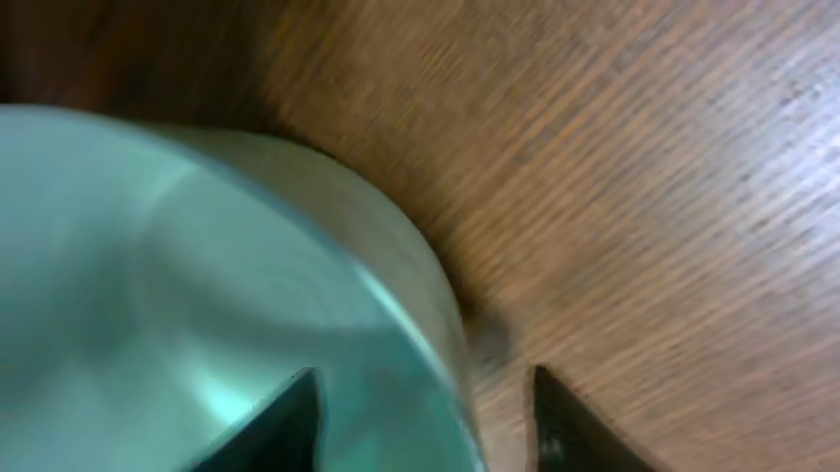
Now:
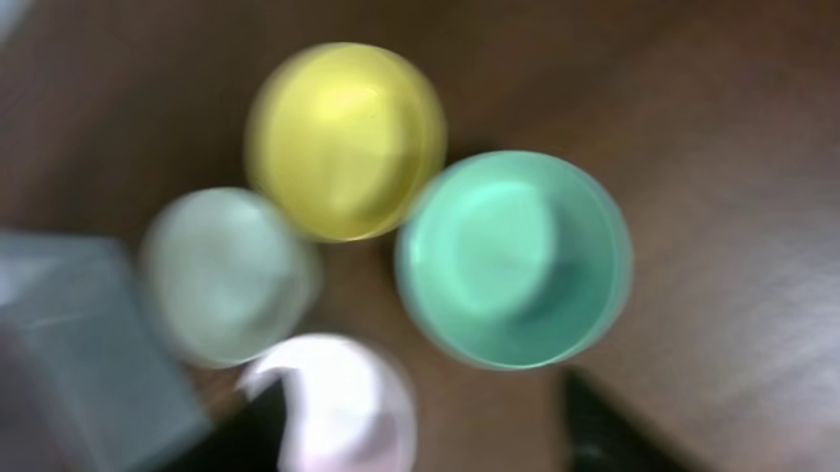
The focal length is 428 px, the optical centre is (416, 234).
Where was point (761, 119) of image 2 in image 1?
out of view
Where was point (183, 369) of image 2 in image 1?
out of view
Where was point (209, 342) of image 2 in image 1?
out of view
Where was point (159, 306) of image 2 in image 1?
out of view
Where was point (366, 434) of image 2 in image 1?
out of view
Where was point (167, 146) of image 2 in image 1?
out of view
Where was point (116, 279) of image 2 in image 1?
out of view
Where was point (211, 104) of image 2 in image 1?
out of view
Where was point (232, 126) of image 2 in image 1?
out of view
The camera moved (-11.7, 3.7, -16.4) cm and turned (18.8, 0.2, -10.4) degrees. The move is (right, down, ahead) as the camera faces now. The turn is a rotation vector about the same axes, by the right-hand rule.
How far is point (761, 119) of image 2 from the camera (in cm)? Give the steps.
Match in image 1: out of view, so can't triangulate
Depth ≈ 23.5 cm
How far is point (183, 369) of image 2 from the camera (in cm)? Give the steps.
Match in image 1: out of view, so can't triangulate
Depth ≈ 34.7 cm
